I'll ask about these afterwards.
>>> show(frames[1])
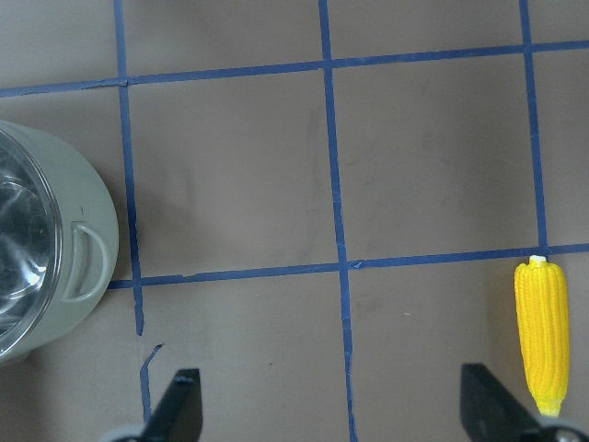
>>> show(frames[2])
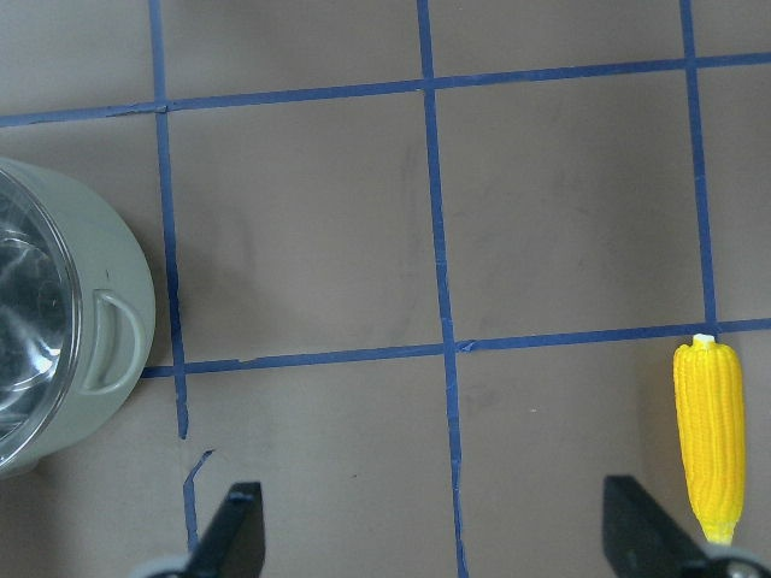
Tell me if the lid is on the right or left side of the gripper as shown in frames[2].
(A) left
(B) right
A
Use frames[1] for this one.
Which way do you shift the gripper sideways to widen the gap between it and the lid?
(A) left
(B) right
B
